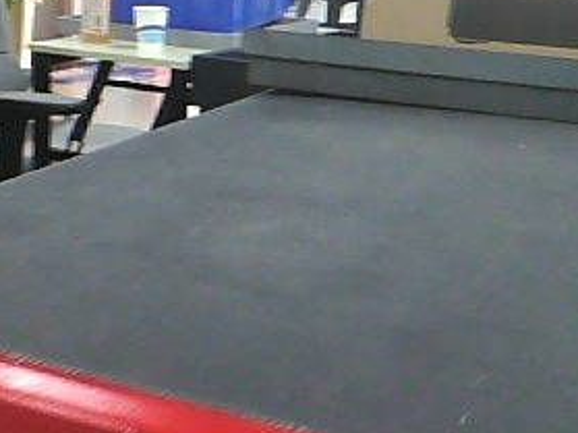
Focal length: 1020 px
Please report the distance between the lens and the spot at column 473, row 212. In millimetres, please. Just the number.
868
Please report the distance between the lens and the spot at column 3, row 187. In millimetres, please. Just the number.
874
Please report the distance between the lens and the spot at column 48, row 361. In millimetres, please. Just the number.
526
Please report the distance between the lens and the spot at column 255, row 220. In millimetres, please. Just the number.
798
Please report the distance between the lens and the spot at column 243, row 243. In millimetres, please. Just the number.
747
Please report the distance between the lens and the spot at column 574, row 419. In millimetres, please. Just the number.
508
